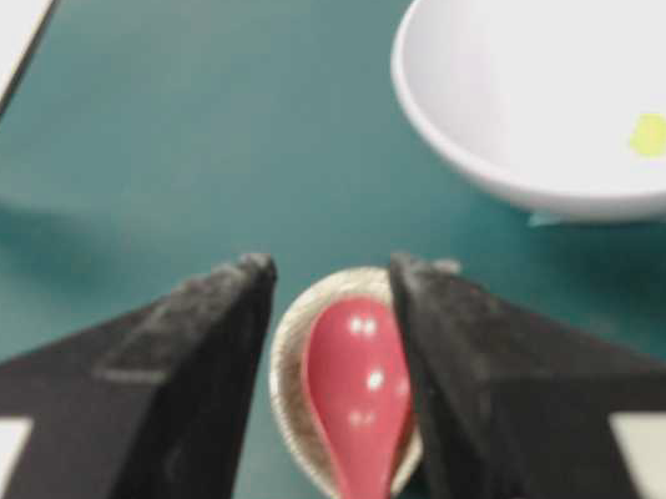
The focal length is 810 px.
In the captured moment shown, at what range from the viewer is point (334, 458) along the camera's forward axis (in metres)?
0.270

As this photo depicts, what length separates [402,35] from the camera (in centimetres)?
31.4

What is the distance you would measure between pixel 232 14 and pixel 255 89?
70 mm

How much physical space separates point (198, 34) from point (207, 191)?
0.402 ft

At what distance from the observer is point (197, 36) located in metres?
0.460

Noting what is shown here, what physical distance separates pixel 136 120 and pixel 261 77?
0.228ft

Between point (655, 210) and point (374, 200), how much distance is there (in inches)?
5.28

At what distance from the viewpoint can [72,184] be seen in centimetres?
41.0

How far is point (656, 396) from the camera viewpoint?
3.30 inches

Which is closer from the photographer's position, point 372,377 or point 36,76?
point 372,377

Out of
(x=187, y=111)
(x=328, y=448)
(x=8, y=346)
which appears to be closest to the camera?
(x=328, y=448)

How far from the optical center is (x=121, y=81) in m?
0.451

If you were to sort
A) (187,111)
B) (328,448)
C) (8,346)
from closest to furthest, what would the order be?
(328,448)
(8,346)
(187,111)

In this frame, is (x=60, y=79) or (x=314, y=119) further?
(x=60, y=79)

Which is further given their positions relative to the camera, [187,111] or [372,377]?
[187,111]

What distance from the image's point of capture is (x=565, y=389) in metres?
0.085

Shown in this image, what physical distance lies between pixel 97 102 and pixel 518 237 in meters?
0.246

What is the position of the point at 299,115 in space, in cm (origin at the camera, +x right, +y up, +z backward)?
(-1.6, 6.6, -40.2)

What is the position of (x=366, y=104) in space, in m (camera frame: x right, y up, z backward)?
(0.016, 0.071, -0.395)

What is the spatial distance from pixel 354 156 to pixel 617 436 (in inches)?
12.00

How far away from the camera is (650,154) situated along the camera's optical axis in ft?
1.053

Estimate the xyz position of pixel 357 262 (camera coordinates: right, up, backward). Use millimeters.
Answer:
(10, -6, -341)

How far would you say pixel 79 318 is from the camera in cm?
35.8
